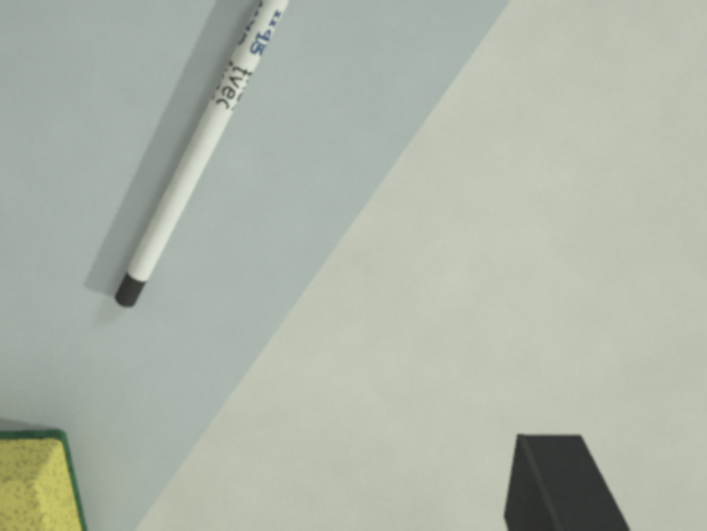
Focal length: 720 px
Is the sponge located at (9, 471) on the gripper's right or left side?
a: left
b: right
a: left
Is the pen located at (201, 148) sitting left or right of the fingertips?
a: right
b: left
b: left
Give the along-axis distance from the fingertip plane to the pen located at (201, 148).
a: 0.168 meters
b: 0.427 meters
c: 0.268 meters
a: 0.168 meters
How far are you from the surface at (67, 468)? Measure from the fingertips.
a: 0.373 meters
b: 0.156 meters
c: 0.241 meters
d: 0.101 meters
c: 0.241 meters
